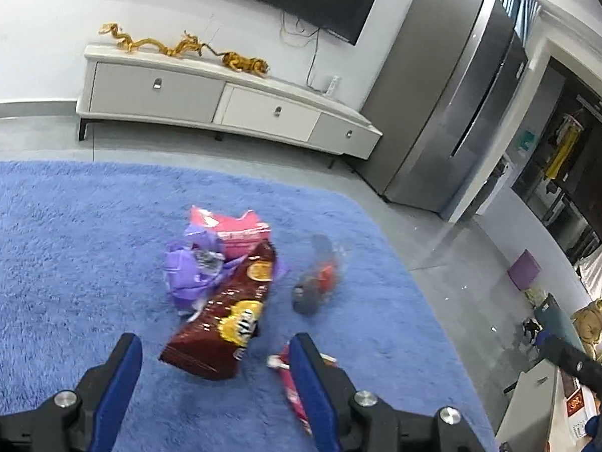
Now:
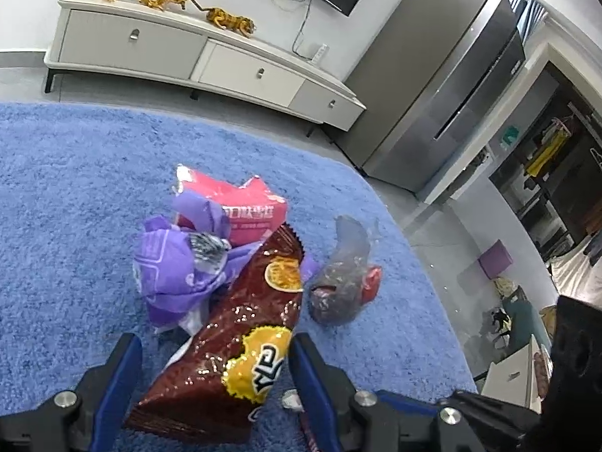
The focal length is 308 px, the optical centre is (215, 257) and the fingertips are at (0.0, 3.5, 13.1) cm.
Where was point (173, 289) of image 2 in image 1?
[187, 285]
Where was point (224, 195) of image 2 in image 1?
[223, 225]
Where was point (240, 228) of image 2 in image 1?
[235, 246]
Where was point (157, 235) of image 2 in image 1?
[175, 253]
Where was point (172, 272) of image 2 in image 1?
[186, 275]
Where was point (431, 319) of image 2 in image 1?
[415, 317]
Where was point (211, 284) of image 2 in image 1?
[212, 281]
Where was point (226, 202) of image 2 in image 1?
[224, 229]
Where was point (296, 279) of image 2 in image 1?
[268, 273]
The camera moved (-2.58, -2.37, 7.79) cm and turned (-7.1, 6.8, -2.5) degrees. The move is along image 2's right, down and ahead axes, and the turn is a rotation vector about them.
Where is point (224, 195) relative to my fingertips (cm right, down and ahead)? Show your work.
Match in image 1: (223, 225)
Lens distortion: small
Without the rotation = (223, 225) rotated by (7.1, -6.8, 2.5) degrees = (188, 185)
Shift in x = 188 − 224 = -36 px
Pixels from centre = 188 − 215 = -27 px
Depth = (focal length × move right − pixels from centre × move ahead) / shift = (308 × (-2.58) − (-27) × 7.79) / (-36) = (-794.64 − (-210.33)) / (-36) = -584.31 / (-36) = 16.2 cm
Right of the camera = (x − centre x) × depth / focal length = (224 − 215) × 16.2 / 308 = 0.5 cm
Down from the camera = (y − centre y) × depth / focal length = (195 − 257) × 16.2 / 308 = -3.3 cm
Offset = (right, down, depth) − fingertips = (0.5, -3.3, 16.2) − (0.0, 3.5, 13.1) = (0.5, -6.8, 3.1) cm
Would the fingertips close on that exact spot? no
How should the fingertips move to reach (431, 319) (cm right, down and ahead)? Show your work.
Match in image 1: (415, 317)
Lens distortion: too large to triangulate
Depth by eye ≈ 25.3 cm
Right of the camera ≈ 21.9 cm
Down from the camera ≈ 6.3 cm
Offset = (right, down, depth) − fingertips = (21.9, 6.3, 25.3) − (0.0, 3.5, 13.1) = (21.9, 2.8, 12.2) cm
Would the fingertips close on that exact spot? no
